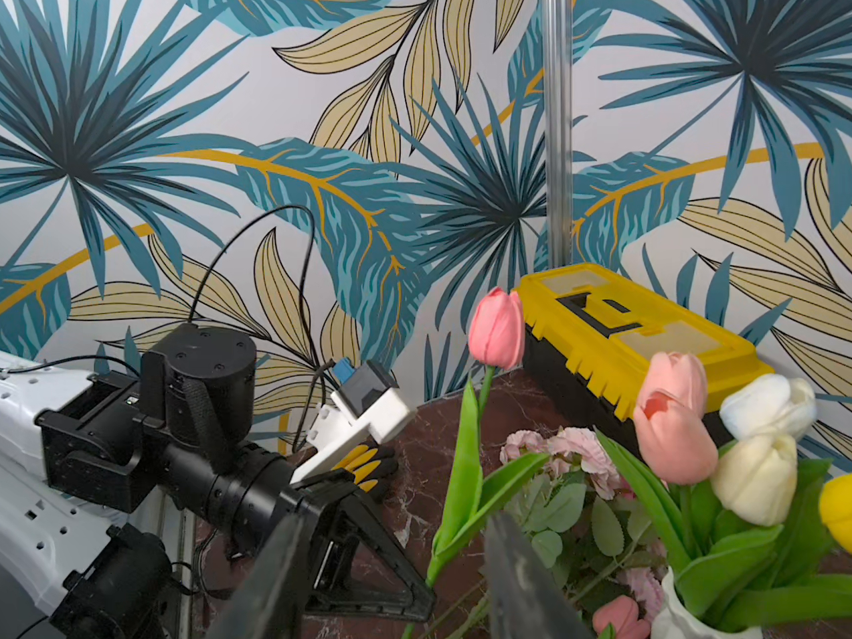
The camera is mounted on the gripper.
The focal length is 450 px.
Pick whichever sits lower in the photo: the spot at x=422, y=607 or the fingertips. the spot at x=422, y=607
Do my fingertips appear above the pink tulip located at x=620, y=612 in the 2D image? yes
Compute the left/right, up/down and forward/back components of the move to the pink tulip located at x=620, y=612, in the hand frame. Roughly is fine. 20 centimetres right; 34 centimetres down; 18 centimetres forward
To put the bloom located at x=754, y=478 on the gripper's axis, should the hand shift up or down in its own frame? down
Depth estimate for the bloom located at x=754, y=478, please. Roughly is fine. about 21 centimetres
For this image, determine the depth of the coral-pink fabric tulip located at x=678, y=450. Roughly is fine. about 22 centimetres
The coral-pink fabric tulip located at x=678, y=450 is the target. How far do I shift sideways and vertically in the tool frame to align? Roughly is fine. 14 centimetres right; 8 centimetres down
